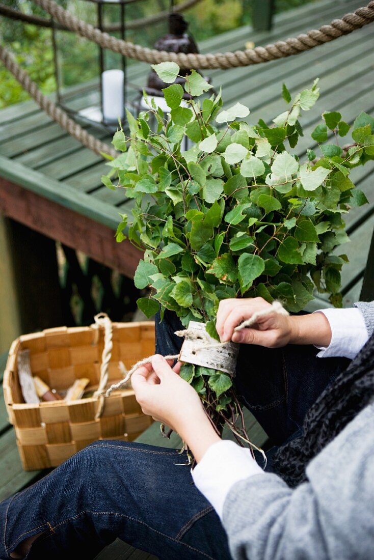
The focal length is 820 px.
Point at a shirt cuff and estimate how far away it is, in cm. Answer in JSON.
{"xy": [223, 471], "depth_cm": 114.8}
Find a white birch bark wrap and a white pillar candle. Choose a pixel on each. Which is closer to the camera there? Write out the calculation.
White birch bark wrap: at (207, 354), depth ≈ 130.8 cm
White pillar candle: at (112, 95), depth ≈ 241.1 cm
Compare the depths: 130.8 < 241.1
Closer to the camera: white birch bark wrap
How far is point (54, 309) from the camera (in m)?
3.04
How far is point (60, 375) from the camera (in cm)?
201.7
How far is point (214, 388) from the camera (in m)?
1.31
